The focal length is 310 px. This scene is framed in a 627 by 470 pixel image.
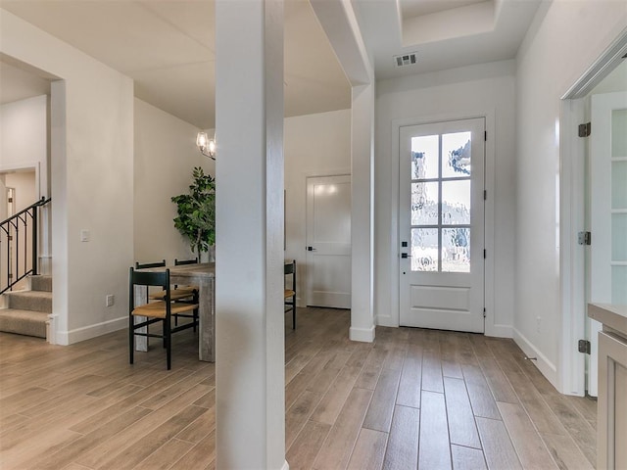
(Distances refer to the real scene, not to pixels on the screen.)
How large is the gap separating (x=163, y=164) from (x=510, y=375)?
16.9ft

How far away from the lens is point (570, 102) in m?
2.17

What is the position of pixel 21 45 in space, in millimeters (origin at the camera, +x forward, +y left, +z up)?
(2822, 2678, 1736)

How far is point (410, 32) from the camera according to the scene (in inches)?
125

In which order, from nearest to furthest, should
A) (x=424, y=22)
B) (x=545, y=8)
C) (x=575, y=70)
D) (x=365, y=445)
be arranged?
(x=365, y=445), (x=575, y=70), (x=545, y=8), (x=424, y=22)

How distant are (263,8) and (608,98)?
233 centimetres

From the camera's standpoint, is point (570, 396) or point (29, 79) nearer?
point (570, 396)

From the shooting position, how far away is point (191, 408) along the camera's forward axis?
1.99m

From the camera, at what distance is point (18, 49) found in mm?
2805

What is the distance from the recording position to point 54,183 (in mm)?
3230

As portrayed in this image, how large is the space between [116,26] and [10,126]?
9.71 ft

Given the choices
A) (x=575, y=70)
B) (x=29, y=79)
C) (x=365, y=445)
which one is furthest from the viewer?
(x=29, y=79)

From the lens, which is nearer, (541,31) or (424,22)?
(541,31)

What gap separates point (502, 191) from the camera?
11.2 feet

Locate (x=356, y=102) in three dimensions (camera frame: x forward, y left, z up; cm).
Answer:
(335, -46, 144)

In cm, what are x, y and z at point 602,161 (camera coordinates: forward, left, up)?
(205, -192, 49)

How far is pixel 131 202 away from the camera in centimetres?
396

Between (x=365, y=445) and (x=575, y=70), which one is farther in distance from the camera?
(x=575, y=70)

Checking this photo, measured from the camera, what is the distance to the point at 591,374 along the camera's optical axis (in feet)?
6.95

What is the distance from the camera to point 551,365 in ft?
7.72

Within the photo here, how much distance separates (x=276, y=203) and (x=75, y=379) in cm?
241

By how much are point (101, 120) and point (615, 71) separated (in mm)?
4717

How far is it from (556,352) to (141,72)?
501cm
